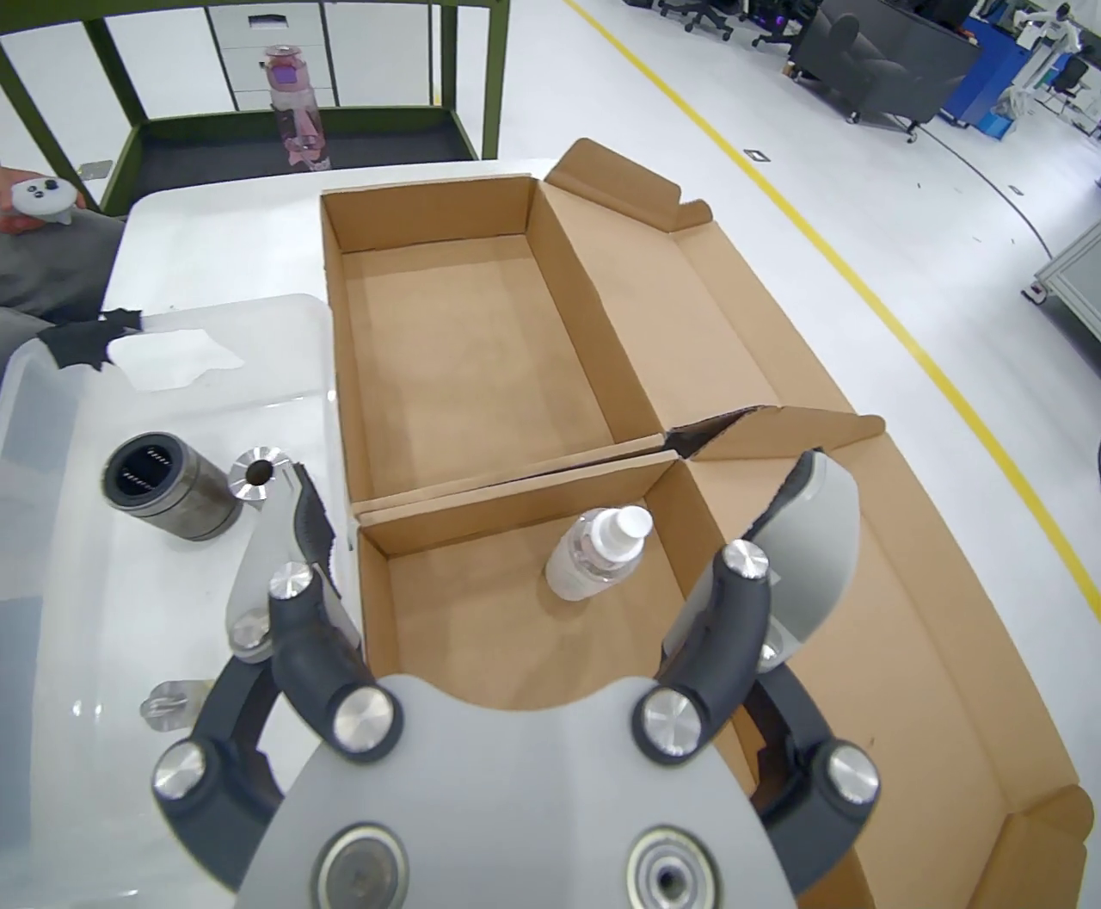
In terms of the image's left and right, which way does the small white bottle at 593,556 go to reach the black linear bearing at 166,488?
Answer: left
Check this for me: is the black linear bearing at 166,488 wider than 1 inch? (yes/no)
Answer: yes
